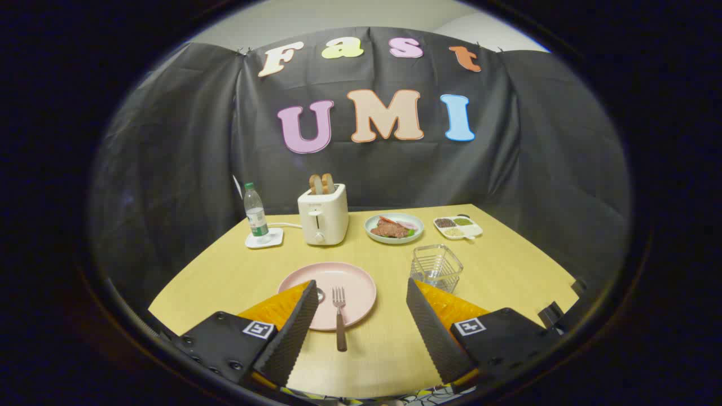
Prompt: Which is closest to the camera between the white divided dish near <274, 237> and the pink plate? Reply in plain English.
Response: Of the white divided dish near <274, 237> and the pink plate, the one in front from the camera's view is the pink plate.

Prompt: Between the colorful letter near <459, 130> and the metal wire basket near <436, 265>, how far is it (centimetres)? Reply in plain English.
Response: In the real scene, the metal wire basket near <436, 265> and the colorful letter near <459, 130> are separated by 80.3 cm, point to point.

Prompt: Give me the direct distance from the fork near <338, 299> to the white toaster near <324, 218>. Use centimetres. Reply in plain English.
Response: The straight-line distance between the fork near <338, 299> and the white toaster near <324, 218> is 27.0 cm.

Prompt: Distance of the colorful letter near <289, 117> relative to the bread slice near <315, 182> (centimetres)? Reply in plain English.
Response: The colorful letter near <289, 117> lies at a distance from the bread slice near <315, 182> of about 52.1 cm.

